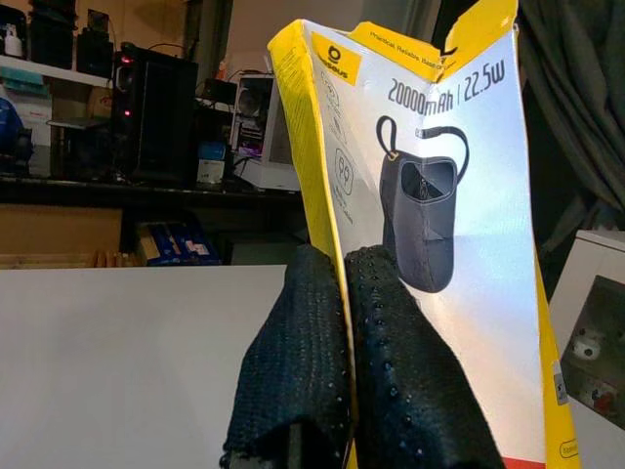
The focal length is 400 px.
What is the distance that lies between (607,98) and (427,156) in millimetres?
1248

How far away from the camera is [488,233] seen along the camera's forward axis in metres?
0.13

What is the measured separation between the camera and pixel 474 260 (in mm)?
127

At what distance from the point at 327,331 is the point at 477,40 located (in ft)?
0.43

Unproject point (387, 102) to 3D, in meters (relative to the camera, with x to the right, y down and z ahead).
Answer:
(0.027, -0.047, 0.146)

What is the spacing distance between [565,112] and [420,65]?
4.069ft

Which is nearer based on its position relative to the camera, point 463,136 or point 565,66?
point 463,136

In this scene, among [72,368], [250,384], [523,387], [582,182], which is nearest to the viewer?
[250,384]

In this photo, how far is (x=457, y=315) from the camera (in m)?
0.12

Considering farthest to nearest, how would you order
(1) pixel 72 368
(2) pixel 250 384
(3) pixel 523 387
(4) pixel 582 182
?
(4) pixel 582 182, (1) pixel 72 368, (3) pixel 523 387, (2) pixel 250 384

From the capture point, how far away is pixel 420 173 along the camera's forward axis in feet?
0.48

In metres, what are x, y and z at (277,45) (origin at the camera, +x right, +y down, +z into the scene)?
(-0.011, -0.059, 0.127)

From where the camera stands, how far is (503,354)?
0.11 meters

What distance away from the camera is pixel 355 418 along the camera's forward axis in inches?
2.53

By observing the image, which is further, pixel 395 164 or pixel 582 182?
pixel 582 182

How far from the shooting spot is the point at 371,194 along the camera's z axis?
5.13 inches

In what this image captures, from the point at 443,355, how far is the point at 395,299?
0.01m

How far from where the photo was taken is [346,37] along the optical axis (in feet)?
0.47

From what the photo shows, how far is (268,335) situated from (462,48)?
0.447 feet

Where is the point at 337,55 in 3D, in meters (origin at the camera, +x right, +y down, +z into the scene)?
(0.009, -0.061, 0.139)

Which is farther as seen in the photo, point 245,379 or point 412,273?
point 412,273

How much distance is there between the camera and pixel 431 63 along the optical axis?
157 millimetres

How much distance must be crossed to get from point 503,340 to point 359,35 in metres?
0.12
